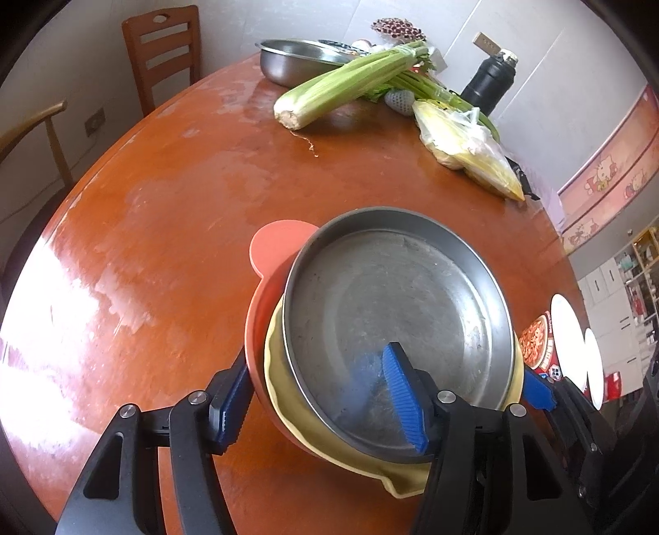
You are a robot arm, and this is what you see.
The z-distance from the camera to the spot at x=284, y=484 is 99 millimeters.
The distance between the lens and the spot at x=140, y=253 is 132 millimeters.
The estimated depth of the spot at x=531, y=213 from the camera is 402 millimeters.
From the lens, the spot at x=254, y=352 is about 99 millimeters away.
Between the spot at x=503, y=176 and the spot at x=308, y=149, the greater distance from the camera belongs to the spot at x=503, y=176.
